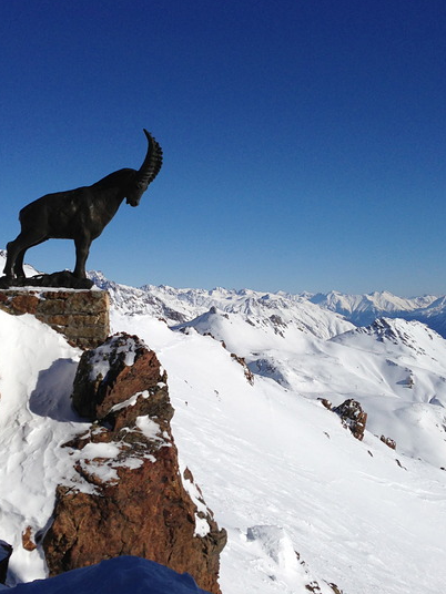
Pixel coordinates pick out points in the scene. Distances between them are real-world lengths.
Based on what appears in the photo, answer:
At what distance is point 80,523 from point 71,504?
26 centimetres

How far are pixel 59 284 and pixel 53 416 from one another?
8.13ft

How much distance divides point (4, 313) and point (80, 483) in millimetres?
3393

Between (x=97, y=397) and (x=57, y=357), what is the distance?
4.75ft

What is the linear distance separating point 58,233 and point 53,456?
4.01m

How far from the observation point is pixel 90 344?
27.6 ft

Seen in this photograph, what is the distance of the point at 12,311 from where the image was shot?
8.22 metres

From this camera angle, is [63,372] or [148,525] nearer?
[148,525]

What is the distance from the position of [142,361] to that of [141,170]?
134 inches

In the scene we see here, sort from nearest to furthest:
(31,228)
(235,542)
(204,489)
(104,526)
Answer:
1. (104,526)
2. (31,228)
3. (235,542)
4. (204,489)

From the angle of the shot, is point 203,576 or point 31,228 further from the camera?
point 31,228

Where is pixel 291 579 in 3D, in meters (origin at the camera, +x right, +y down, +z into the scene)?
(1.43, 6.00, 10.25)

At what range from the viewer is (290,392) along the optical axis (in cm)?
3419

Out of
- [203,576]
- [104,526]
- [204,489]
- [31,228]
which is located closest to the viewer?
[104,526]

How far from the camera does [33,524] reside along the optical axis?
5877mm

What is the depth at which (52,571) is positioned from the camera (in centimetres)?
562

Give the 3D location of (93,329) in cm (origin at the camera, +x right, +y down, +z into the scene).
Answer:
(-233, 60, 846)

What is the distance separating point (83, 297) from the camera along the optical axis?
8.41 m

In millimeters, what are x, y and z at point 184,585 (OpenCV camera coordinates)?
(-355, 2639, 4348)

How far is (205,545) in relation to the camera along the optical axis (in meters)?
7.19

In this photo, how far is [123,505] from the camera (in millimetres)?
6223

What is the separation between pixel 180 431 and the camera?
53.3 feet

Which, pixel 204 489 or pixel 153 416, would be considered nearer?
pixel 153 416
